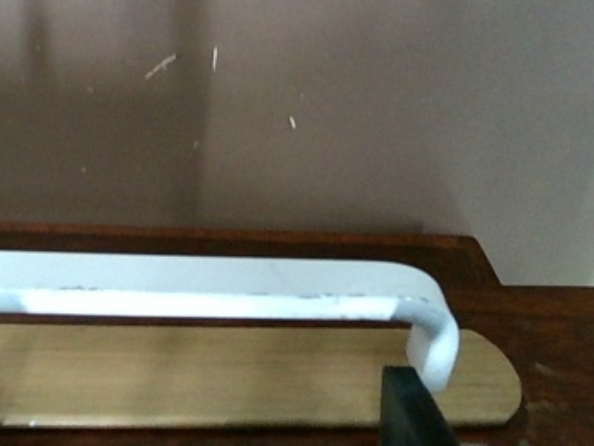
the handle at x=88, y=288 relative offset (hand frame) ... Left by 0.9 inches / up by 1.1 inches / back by 0.4 inches.
